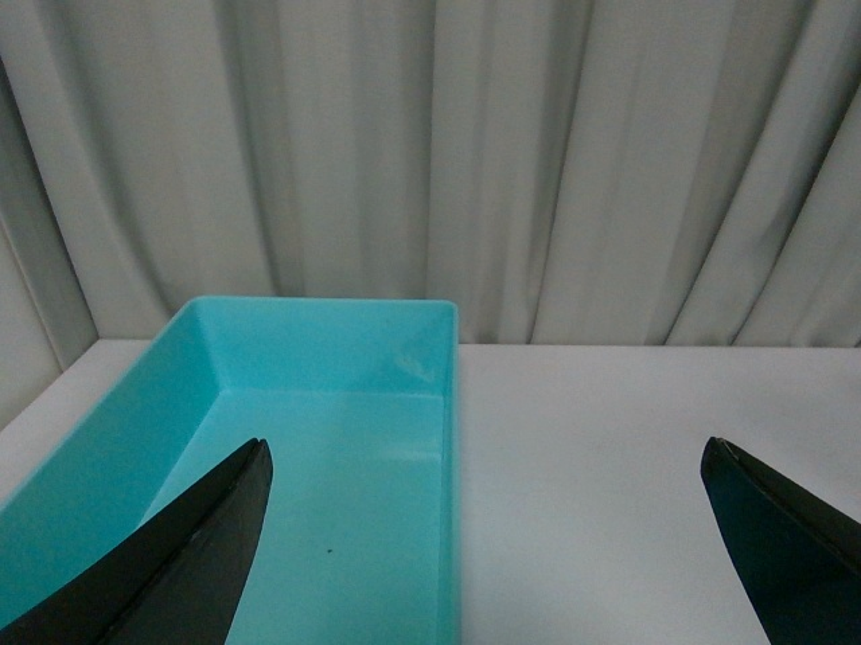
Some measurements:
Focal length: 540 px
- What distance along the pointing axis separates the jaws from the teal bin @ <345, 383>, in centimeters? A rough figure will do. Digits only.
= 35
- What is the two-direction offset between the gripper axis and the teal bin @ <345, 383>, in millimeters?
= left by 91, down by 238
